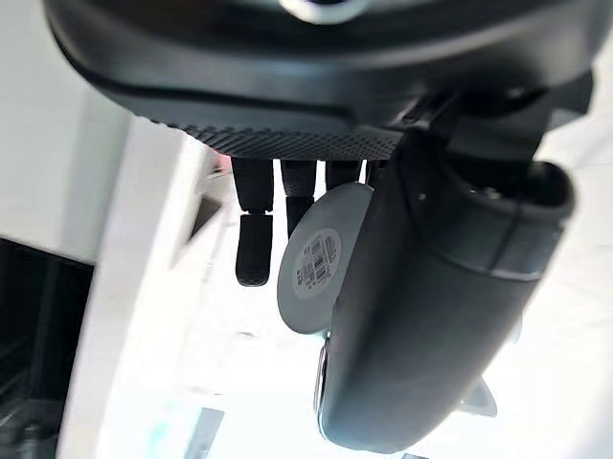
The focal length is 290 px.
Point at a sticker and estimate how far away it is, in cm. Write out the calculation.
Location: (318, 260)
Endpoints: (300, 298), (333, 230)
Size in pixels = sqrt((333 - 300)^2 + (298 - 230)^2) = 76 px
Actual size: about 3.3 cm
Depth = focal length * actual size / size in pixels = 290 * 3.3 / 76 = 12.6 cm
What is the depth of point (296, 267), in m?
0.138
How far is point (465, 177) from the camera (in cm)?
4.6
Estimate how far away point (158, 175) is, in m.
0.239
